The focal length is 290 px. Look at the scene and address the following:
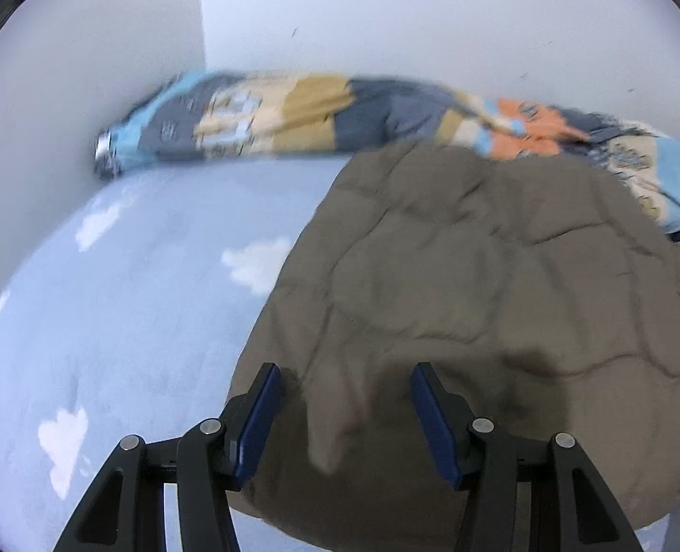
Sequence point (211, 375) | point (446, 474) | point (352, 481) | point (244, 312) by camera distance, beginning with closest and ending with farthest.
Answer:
point (446, 474), point (352, 481), point (211, 375), point (244, 312)

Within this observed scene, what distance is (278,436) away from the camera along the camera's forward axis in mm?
108

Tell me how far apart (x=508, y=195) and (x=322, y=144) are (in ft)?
1.219

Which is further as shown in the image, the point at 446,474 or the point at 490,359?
the point at 490,359

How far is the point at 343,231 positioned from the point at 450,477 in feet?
0.502

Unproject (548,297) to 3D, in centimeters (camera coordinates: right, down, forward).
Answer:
(11.3, 1.0, 12.8)

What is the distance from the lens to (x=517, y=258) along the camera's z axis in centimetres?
15.2

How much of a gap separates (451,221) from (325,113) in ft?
1.228

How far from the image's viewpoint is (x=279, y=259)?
1.015ft

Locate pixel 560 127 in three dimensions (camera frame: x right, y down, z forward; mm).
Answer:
(455, -324, 421)

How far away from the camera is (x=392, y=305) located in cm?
14.5

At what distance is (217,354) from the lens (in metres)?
0.226

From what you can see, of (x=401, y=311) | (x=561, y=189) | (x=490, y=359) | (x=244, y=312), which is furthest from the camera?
(x=244, y=312)

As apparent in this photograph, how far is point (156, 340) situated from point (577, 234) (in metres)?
0.355

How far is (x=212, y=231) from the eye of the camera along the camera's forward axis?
0.354m

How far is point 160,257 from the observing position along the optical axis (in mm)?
322

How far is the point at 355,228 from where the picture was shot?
18.7 cm

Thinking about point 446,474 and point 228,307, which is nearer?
point 446,474

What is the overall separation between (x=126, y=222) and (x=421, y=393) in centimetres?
51.6

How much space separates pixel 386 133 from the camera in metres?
0.471

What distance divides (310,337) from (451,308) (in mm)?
72

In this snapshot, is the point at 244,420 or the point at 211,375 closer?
the point at 244,420

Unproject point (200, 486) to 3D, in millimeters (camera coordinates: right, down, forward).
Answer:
(-32, 46, 47)
